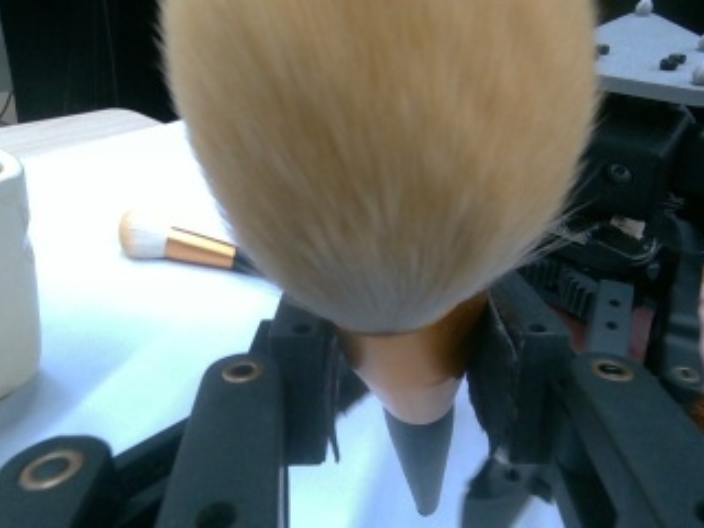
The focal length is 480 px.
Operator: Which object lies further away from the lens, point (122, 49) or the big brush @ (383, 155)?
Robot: point (122, 49)
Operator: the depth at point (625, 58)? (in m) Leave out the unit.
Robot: 0.148
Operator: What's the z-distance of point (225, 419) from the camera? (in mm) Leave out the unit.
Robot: 62
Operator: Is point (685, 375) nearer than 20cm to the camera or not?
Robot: Yes
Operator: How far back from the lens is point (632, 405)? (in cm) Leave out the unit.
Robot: 6.0
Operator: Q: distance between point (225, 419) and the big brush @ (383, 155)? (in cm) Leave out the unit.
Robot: 3.9
